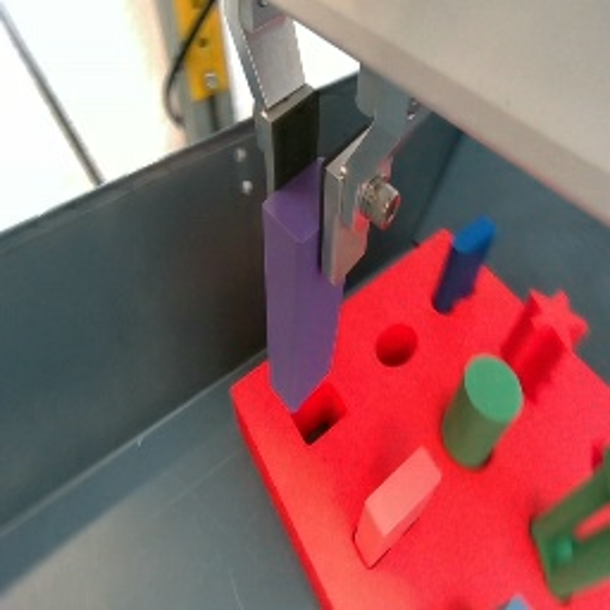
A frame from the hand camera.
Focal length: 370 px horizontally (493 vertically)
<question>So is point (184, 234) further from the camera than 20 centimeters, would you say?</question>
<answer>Yep.</answer>
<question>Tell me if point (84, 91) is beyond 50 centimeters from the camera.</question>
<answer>Nope.</answer>
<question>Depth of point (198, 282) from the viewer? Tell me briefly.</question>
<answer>About 29.1 centimeters.</answer>
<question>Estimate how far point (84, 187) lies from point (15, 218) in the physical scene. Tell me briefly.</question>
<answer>Close to 5.3 centimeters.</answer>
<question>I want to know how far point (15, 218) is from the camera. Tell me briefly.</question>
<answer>29.2 centimeters, roughly.</answer>
